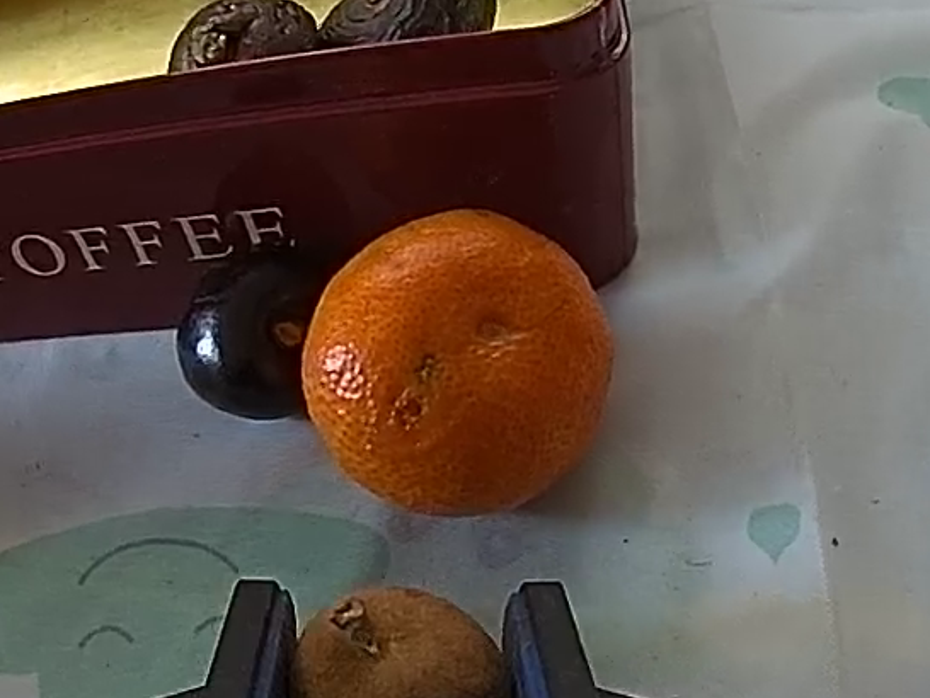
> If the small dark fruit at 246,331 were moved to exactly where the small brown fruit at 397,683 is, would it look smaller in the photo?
no
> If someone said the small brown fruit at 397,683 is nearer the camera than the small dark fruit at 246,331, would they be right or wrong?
right
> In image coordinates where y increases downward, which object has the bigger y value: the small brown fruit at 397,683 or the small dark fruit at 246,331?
the small brown fruit
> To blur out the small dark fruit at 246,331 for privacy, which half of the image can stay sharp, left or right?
right
